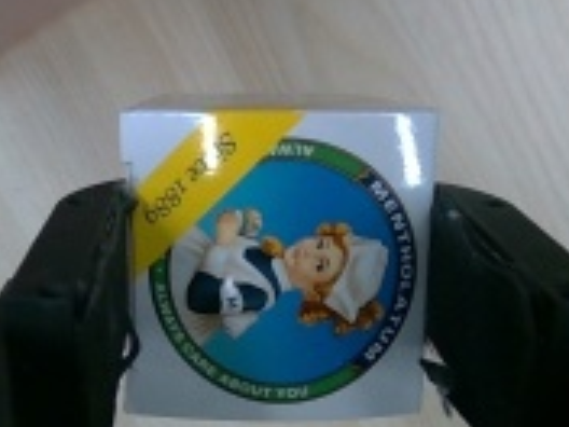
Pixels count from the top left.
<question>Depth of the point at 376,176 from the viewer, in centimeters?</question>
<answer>9.7 centimeters</answer>
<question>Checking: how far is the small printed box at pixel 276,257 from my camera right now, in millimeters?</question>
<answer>98 millimeters</answer>
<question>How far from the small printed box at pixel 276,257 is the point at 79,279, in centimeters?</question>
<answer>3.2 centimeters</answer>
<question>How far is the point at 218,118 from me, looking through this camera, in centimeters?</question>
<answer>9.4 centimeters</answer>
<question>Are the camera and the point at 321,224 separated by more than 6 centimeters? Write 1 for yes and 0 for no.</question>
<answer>1</answer>
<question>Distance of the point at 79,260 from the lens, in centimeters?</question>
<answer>7.7 centimeters</answer>
